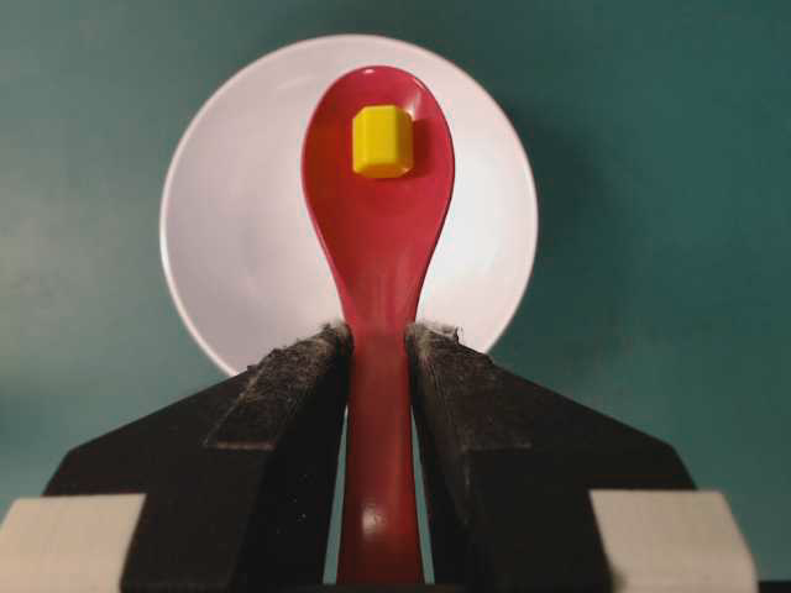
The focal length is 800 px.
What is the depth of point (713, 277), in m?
0.37
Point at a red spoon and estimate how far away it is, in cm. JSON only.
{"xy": [377, 222], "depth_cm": 15.5}
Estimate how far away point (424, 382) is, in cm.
12.6
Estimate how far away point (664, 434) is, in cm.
36.8
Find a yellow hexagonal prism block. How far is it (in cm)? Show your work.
Location: (381, 138)
Edge pixels: (383, 105), (383, 177)
Span in pixels = 177 − 105 = 72 px
Real span ≈ 1.4 cm
Depth = focal length × real span / span in pixels = 800 × 1.4 / 72 = 15.6 cm
